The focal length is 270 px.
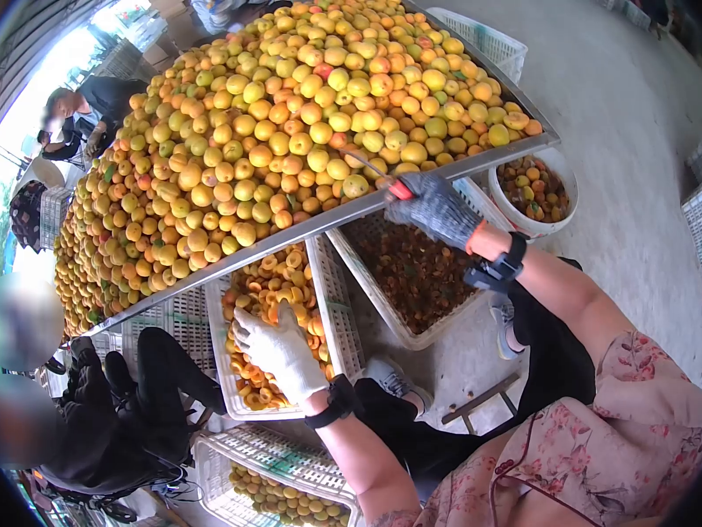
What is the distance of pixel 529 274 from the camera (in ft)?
0.887

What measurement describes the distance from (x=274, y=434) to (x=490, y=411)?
2.358 ft

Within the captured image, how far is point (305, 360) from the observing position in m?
0.311

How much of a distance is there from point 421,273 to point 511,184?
14.21 inches

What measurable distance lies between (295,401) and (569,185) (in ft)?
2.621

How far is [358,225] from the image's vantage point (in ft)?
2.935

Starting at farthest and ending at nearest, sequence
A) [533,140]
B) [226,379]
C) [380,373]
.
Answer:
[380,373]
[226,379]
[533,140]

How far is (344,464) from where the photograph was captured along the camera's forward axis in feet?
0.931

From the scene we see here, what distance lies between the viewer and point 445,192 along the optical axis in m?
0.283

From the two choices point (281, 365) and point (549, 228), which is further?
point (549, 228)

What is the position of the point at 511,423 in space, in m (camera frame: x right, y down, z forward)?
(0.331, 0.339, 0.416)

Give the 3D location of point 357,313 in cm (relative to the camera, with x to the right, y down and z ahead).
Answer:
(2.1, 15.7, 83.7)

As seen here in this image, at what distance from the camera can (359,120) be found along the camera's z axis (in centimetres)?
44.9

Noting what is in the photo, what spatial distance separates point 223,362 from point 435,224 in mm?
650

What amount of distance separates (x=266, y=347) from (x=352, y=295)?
54.1cm

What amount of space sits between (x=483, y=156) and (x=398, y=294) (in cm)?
48.1

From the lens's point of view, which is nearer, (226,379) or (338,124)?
(338,124)

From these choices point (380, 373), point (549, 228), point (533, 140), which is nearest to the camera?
point (533, 140)

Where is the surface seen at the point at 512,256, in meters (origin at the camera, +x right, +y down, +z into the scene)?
(0.185, -0.006, 0.269)

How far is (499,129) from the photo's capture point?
38.4cm

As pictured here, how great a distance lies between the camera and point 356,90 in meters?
0.413

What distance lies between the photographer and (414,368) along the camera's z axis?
0.776m

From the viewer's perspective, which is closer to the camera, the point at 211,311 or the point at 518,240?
the point at 518,240
